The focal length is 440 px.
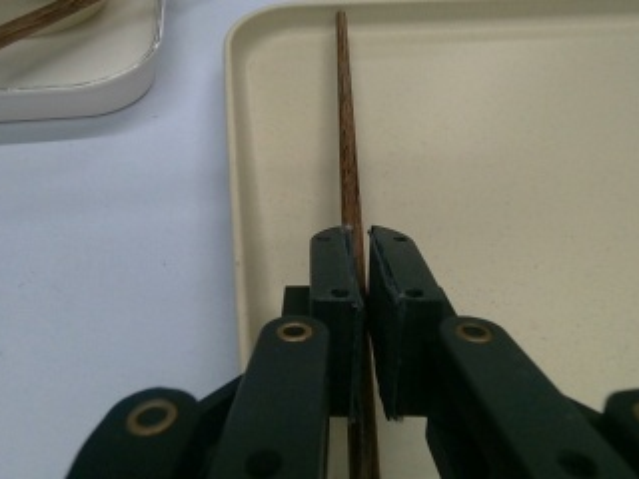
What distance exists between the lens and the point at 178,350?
11.5cm

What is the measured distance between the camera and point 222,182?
0.150 m

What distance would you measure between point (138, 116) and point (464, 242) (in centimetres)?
12.9

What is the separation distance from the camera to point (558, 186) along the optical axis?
15.4 cm

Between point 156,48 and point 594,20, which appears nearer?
point 156,48

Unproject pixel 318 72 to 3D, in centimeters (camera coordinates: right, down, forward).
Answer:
(-0.1, -7.1, 18.4)

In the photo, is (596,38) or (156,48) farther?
(596,38)

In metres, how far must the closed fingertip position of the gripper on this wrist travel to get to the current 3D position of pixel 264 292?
0.026

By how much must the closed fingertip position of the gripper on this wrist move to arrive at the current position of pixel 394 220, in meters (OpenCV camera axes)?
(0.016, -0.014, 0.027)

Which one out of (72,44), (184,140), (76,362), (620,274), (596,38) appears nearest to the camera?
(76,362)

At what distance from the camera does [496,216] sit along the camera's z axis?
0.144m

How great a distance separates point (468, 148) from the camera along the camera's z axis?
16.3cm

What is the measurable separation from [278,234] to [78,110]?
0.093 meters

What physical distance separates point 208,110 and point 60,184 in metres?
0.060

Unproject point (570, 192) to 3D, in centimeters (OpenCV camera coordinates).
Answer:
(8.8, -1.7, 15.3)

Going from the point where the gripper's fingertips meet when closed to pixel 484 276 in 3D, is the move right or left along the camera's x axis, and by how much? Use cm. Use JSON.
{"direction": "right", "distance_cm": 4.1}

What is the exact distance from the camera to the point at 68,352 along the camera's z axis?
0.113 metres

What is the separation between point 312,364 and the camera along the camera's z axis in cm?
6.1

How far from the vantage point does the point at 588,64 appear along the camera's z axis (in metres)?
0.200

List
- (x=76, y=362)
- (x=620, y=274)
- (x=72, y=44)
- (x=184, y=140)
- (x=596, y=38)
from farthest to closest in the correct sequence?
(x=596, y=38) > (x=72, y=44) > (x=184, y=140) > (x=620, y=274) > (x=76, y=362)

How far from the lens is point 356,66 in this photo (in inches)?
7.40

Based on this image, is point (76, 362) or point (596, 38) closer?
point (76, 362)

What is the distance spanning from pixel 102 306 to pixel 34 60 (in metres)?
0.124

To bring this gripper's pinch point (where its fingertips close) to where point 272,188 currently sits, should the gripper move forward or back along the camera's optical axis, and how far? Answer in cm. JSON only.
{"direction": "forward", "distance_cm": 3.1}

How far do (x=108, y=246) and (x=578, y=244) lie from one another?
0.486ft

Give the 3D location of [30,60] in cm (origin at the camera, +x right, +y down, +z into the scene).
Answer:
(-12.1, -7.5, 17.8)
